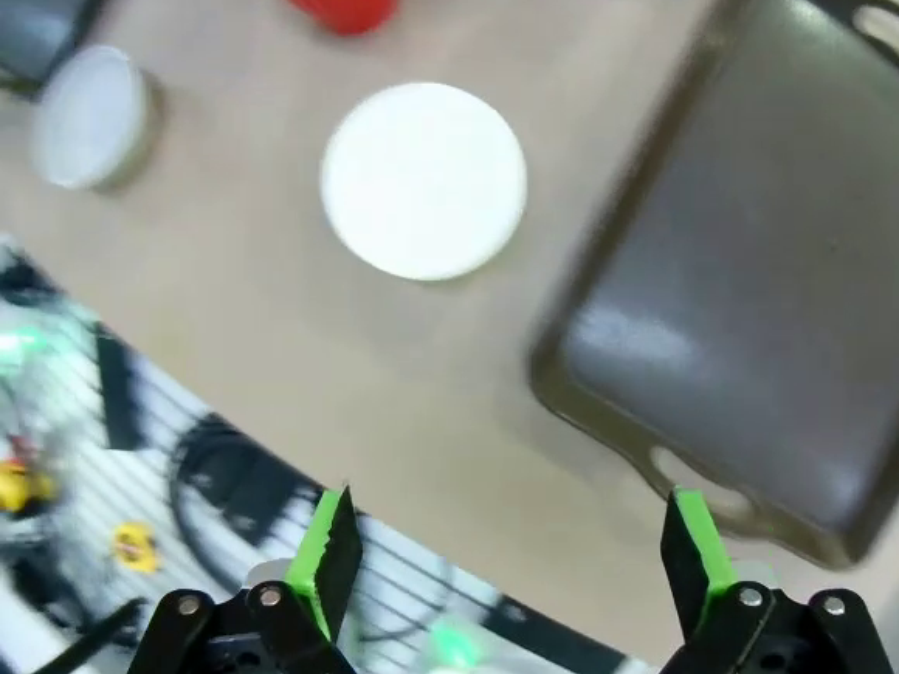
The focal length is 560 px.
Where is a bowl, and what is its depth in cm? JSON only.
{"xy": [422, 180], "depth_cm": 31.7}
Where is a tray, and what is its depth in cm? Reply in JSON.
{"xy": [789, 288], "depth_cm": 34.2}
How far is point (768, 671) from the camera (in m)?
0.094
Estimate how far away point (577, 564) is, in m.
0.367
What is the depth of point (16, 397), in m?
0.537
